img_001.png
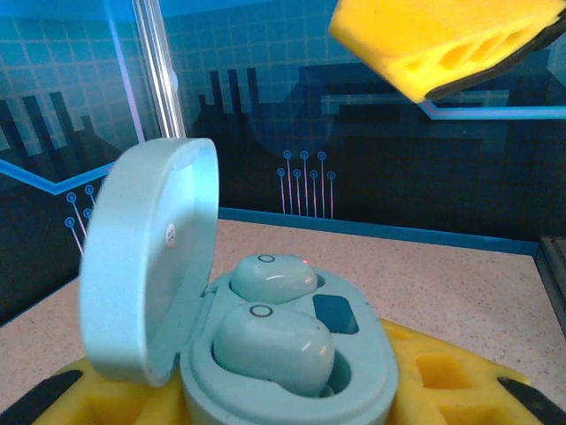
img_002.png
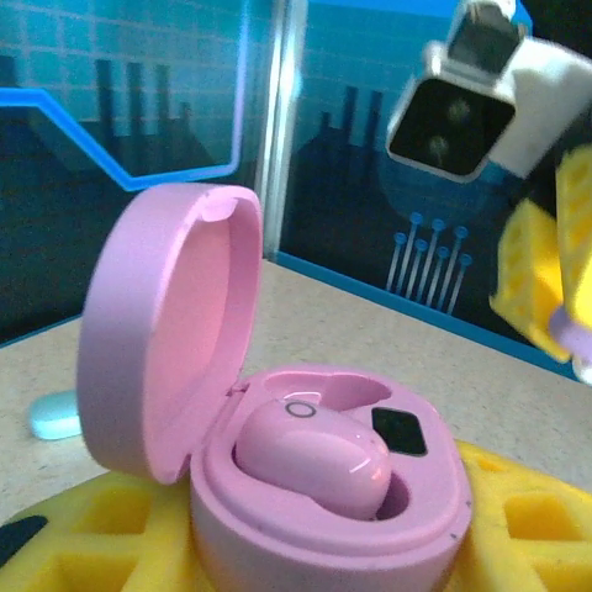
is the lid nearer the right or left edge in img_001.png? Left.
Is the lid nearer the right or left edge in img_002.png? Left.
